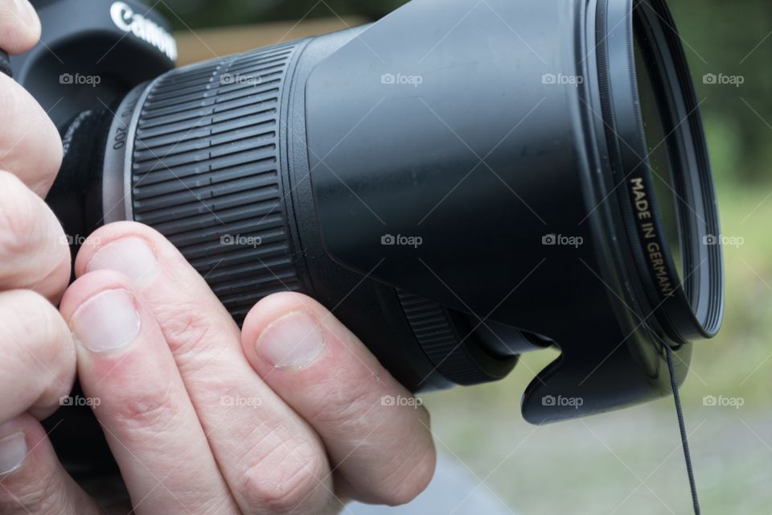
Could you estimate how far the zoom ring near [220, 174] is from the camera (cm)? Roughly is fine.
Looking through the camera, the zoom ring near [220, 174] is about 32 cm away.
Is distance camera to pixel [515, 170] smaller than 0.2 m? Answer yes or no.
No
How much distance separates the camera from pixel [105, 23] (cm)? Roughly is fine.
Measured from the camera, pixel [105, 23] is 35 cm away.
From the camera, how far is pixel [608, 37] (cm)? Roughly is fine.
The estimated depth of pixel [608, 37] from the camera is 29 cm.
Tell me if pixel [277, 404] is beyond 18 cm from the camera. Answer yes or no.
Yes
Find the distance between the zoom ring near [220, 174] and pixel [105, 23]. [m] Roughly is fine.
Going straight from the zoom ring near [220, 174] to pixel [105, 23] covers 0.06 m.
